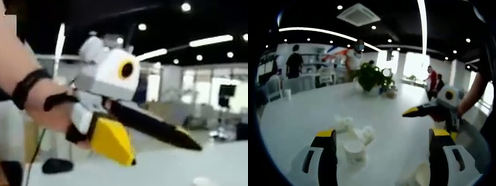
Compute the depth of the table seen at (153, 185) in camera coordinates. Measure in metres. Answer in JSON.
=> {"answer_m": 0.45}
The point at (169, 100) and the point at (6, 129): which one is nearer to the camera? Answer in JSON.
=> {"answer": "point at (6, 129)"}
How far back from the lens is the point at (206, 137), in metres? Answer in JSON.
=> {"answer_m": 4.43}
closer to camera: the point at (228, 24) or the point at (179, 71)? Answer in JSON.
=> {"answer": "point at (228, 24)"}
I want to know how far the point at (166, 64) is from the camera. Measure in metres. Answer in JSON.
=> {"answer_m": 5.80}
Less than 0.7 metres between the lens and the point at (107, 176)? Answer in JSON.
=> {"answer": true}
